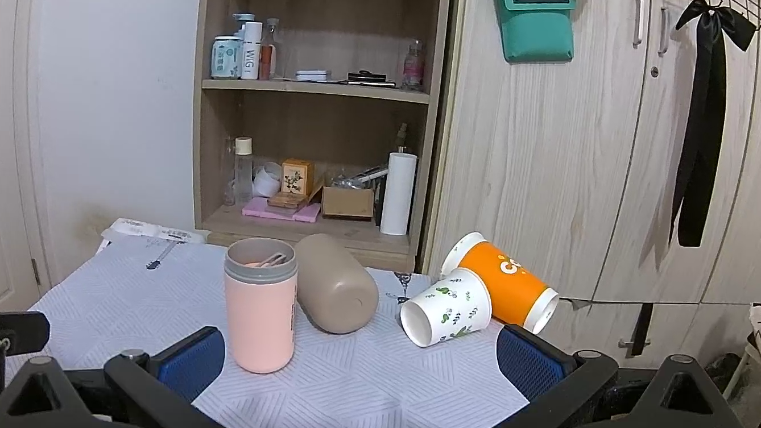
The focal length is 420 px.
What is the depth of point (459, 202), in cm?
77.2
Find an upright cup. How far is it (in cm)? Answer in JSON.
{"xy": [260, 306], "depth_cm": 32.9}
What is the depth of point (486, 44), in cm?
66.2
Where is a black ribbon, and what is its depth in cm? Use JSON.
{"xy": [706, 113], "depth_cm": 55.2}
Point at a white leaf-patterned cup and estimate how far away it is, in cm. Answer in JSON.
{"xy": [447, 307], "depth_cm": 41.6}
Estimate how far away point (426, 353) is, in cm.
42.3
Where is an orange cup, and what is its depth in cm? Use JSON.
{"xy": [507, 282], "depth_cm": 46.5}
